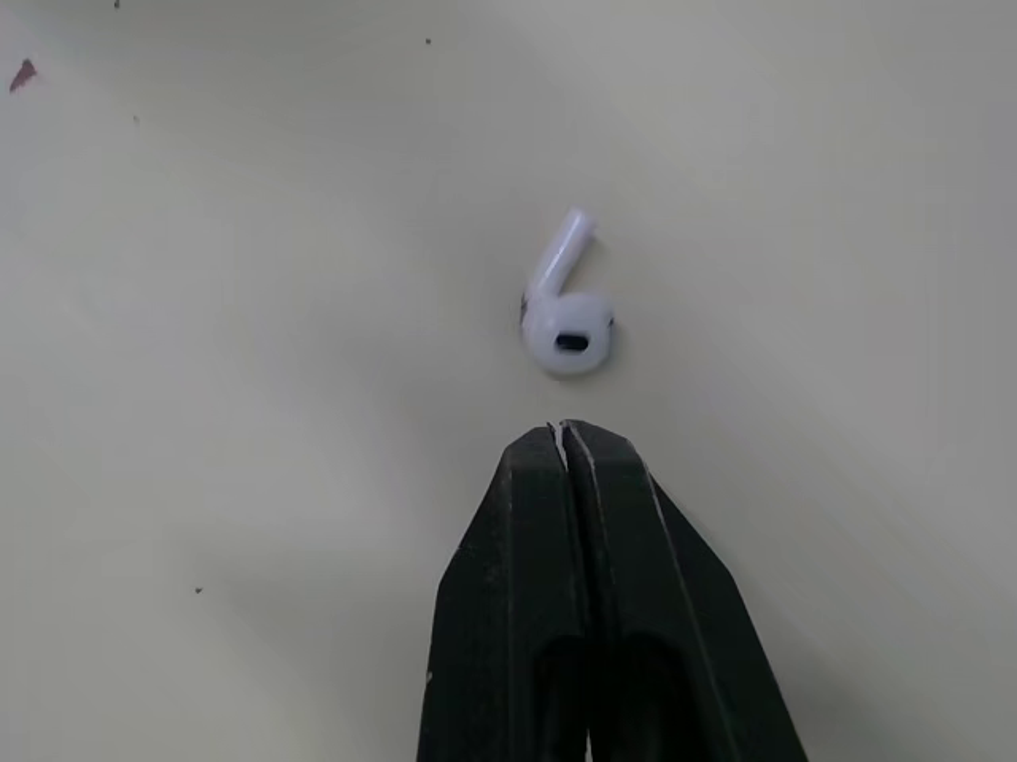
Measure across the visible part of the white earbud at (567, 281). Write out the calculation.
Actual size ≈ 3.0 cm
Endpoints: (567, 218), (567, 373)
Size in pixels = 373 - 218 = 155 px
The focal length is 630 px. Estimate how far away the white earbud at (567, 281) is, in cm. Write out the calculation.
Distance = focal length · actual size / size in pixels = 630 · 3.0 / 155 = 12.2 cm
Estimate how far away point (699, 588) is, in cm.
6.2
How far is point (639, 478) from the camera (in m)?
0.073
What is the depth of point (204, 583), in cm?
9.3
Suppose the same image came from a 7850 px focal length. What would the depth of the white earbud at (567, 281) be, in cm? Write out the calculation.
Distance = focal length · actual size / size in pixels = 7850 · 3.0 / 155 = 151.9 cm
